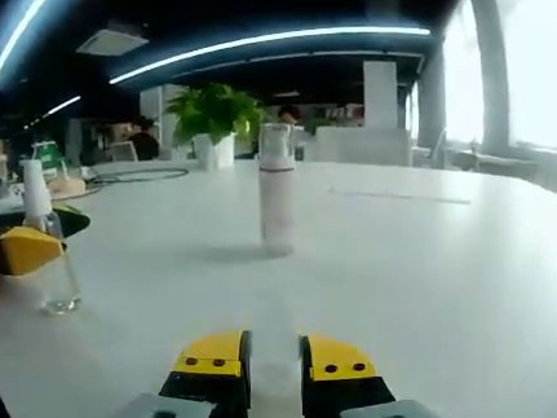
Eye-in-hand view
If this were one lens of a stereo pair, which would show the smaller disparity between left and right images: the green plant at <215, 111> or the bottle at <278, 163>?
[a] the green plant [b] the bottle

a

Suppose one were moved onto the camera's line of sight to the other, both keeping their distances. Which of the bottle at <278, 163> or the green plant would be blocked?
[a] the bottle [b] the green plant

b

